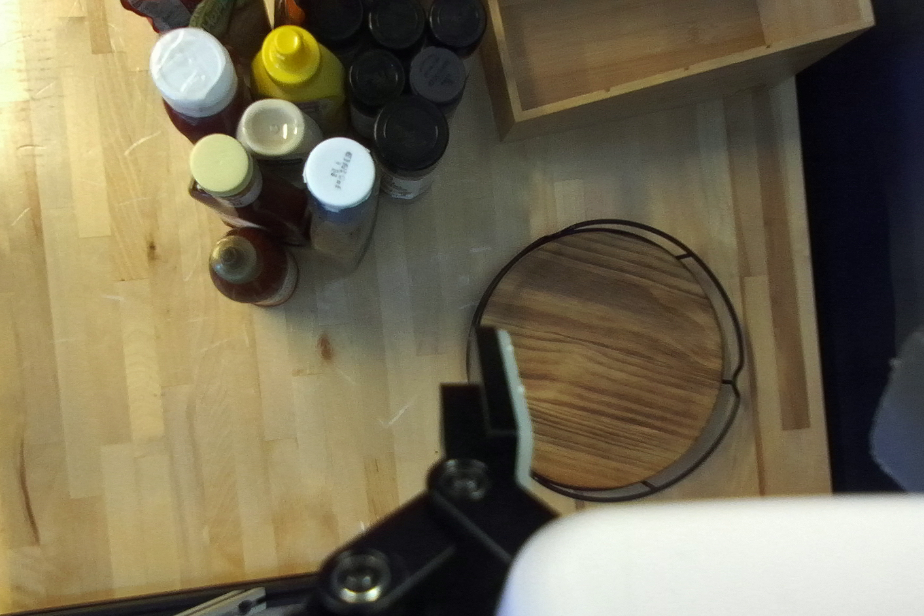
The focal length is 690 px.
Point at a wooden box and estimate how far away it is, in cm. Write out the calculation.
Position in the image: (590, 59)
Opposite edges: (485, 69), (800, 69)
Span in pixels = 800 − 485 = 315 px
Real span ≈ 27.2 cm
Depth = focal length × real span ÷ span in pixels = 690 × 27.2 ÷ 315 = 59.6 cm
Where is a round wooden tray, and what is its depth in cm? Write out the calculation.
Position in the image: (599, 300)
Opposite edges: (570, 229), (668, 484)
Span in pixels = √((668 − 570)² + (484 − 229)²) = 273 px
Real span ≈ 24.8 cm
Depth = focal length × real span ÷ span in pixels = 690 × 24.8 ÷ 273 = 62.7 cm
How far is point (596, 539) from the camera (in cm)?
7.6
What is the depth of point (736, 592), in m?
0.070
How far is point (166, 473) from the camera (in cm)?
60.4
